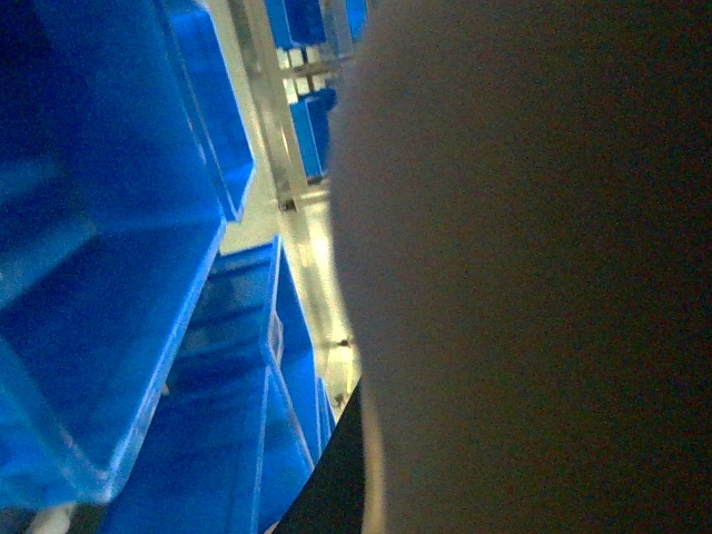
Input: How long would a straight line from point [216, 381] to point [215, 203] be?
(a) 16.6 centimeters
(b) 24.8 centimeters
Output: b
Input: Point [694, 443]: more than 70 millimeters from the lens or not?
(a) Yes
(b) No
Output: b
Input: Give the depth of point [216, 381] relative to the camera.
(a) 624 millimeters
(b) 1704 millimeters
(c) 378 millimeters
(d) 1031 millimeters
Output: a
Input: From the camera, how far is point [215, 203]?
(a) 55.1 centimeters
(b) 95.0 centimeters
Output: a
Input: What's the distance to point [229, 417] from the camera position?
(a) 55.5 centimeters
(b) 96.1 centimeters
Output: a
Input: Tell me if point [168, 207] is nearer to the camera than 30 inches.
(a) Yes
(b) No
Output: a
